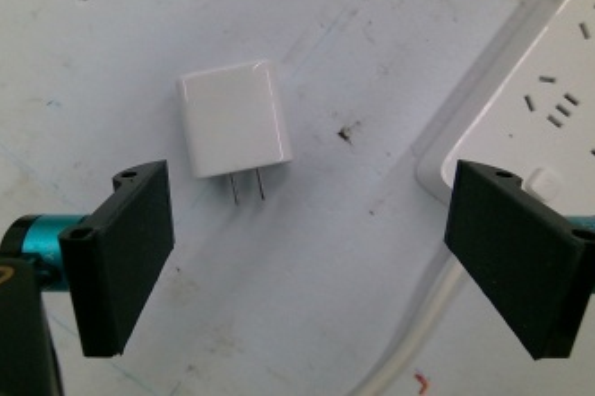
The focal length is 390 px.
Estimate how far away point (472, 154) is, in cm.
17.5
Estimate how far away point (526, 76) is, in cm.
17.6
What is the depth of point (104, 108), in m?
0.20
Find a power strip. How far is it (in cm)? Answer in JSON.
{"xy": [554, 122], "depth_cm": 17.6}
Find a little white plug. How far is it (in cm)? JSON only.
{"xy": [237, 138], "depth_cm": 17.6}
